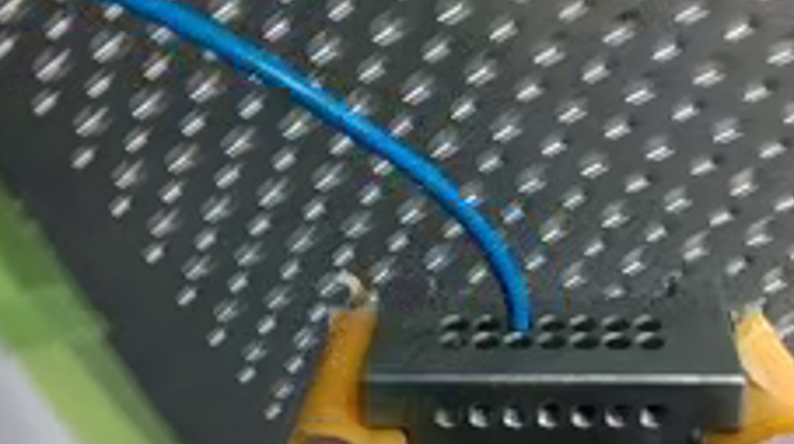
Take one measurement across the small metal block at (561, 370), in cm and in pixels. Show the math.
Real span ~ 3.9 cm
Edge pixels: (369, 370), (739, 370)
Apparent span = 739 - 369 = 370 px
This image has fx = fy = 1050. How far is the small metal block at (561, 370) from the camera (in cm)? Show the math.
Depth = focal length * real span / apparent span = 1050 * 3.9 / 370 = 11.1 cm
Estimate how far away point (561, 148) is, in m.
0.311
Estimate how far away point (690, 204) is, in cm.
31.8
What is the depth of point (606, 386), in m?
0.110
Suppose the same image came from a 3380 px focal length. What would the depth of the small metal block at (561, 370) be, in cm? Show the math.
Depth = focal length * real span / apparent span = 3380 * 3.9 / 370 = 35.6 cm
